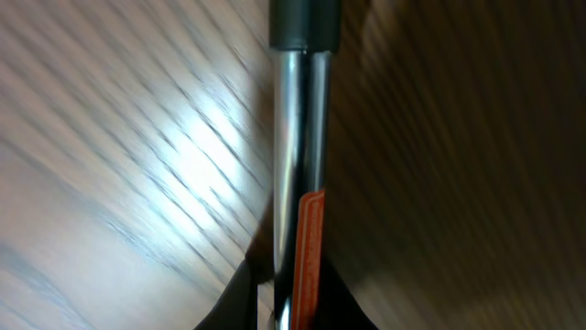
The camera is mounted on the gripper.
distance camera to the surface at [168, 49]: 7.1 cm.
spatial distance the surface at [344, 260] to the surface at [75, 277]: 9.6 cm.
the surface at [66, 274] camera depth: 10.6 cm.
